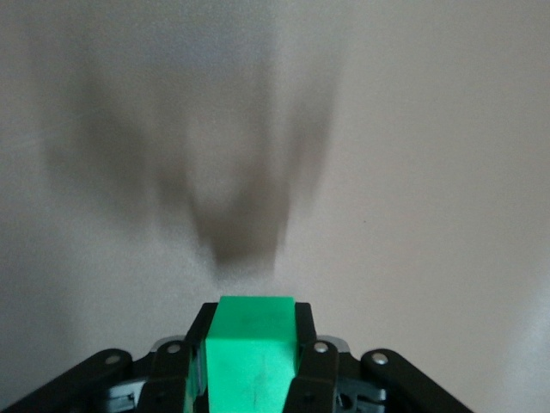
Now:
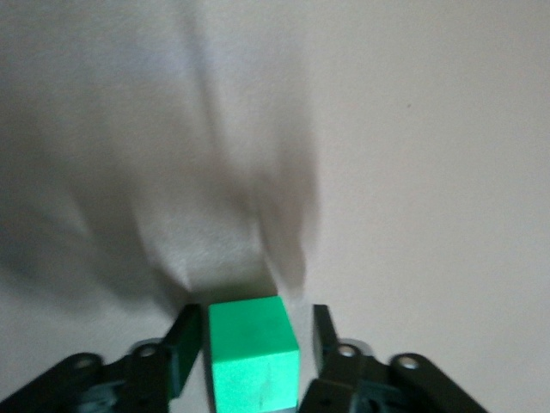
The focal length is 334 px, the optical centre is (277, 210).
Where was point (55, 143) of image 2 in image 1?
[118, 199]
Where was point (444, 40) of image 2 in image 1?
[399, 182]
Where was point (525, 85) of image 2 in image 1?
[459, 222]
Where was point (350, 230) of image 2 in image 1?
[307, 297]
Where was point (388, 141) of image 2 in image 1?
[347, 241]
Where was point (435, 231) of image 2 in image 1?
[374, 312]
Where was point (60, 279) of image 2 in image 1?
[94, 284]
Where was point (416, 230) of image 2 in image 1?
[359, 308]
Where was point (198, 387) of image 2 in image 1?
hidden
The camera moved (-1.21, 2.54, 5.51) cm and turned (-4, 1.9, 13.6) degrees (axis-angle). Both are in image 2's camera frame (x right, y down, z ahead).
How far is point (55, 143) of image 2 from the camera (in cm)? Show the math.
Same point in image 1: (118, 199)
Lens distortion: small
Without the rotation = (118, 199) rotated by (4, -1.9, -13.6) degrees = (103, 215)
Shift in y = 215 − 143 = 72 px
Pixels from centre = 215 − 210 = 5 px
Depth = (focal length × move down − pixels from centre × move ahead) ÷ shift = (334 × 2.54 − 5 × 5.51) ÷ 72 = (848.36 − 27.55) ÷ 72 = 820.81 ÷ 72 = 11.4 cm
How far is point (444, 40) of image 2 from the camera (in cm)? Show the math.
Same point in image 1: (399, 182)
Lens distortion: small
Without the rotation = (399, 182) rotated by (4, -1.9, -13.6) degrees = (375, 132)
Shift in y = 132 − 40 = 92 px
Pixels from centre = 132 − 210 = -78 px
Depth = (focal length × move down − pixels from centre × move ahead) ÷ shift = (334 × 2.54 − (-78) × 5.51) ÷ 92 = (848.36 − (-429.78)) ÷ 92 = 1278.14 ÷ 92 = 13.9 cm
